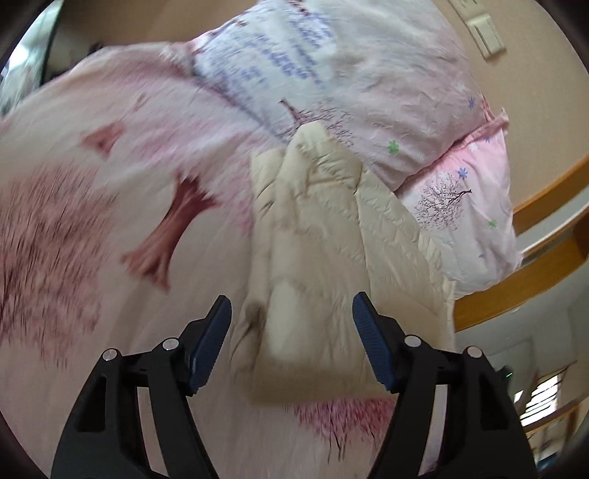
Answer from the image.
the cream quilted jacket at (x=324, y=236)–the bed at (x=110, y=240) distance	15 cm.
the cream quilted jacket at (x=324, y=236) z-depth	18 cm.
closer to viewer the spot at (x=243, y=375) vs the pillows at (x=387, y=111)	The spot at (x=243, y=375).
